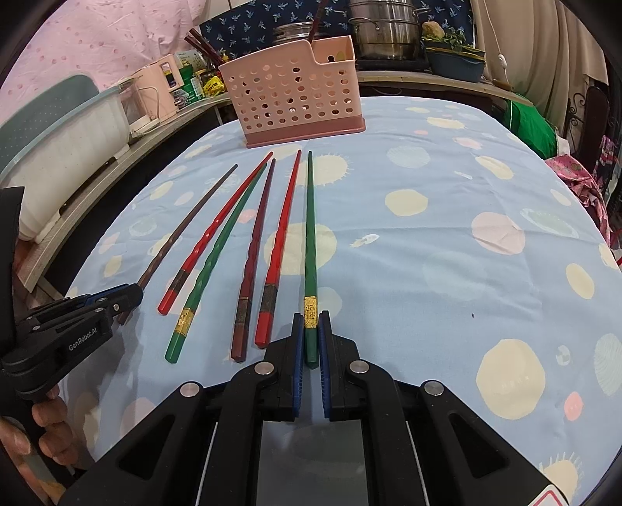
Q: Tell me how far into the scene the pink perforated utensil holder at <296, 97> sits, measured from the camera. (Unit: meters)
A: 0.267
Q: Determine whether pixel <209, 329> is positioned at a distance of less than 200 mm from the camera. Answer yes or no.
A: yes
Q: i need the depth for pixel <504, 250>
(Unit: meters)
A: 0.129
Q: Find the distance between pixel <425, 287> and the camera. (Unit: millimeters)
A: 129
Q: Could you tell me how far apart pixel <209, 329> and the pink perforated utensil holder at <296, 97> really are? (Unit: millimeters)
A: 293
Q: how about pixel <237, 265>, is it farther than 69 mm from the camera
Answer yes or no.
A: yes
